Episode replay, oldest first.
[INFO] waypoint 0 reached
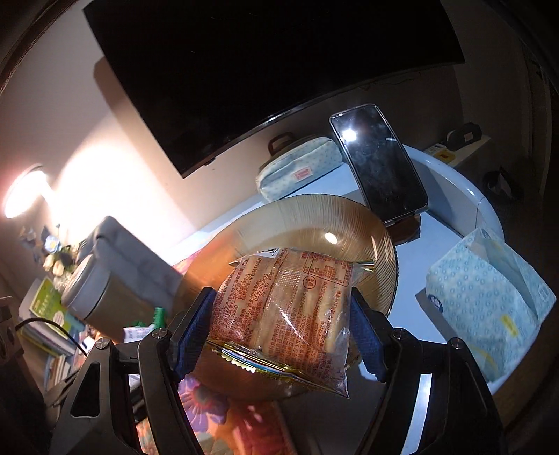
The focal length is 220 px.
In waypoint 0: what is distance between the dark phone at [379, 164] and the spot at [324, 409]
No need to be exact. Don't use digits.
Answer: ten inches
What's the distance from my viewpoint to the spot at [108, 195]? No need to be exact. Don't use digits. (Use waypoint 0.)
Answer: seventeen inches
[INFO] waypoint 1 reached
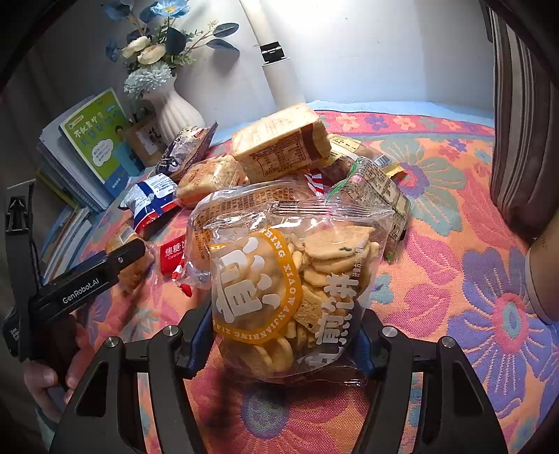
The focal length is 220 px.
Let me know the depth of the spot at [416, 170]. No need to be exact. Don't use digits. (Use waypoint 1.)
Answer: six inches
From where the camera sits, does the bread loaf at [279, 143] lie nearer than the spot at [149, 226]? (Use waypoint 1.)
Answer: yes
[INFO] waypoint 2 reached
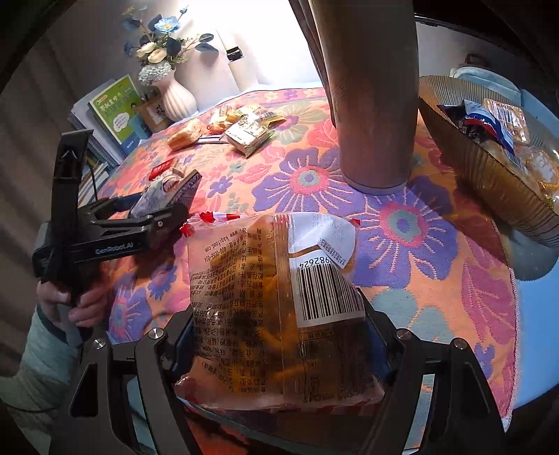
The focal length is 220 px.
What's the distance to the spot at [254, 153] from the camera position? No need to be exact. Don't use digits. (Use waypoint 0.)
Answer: nineteen inches
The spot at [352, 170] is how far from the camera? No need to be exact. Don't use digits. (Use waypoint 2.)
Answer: seven inches
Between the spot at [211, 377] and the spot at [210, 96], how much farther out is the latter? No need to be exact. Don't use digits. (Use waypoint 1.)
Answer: ten inches
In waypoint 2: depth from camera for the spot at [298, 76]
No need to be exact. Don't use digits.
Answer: seventeen inches
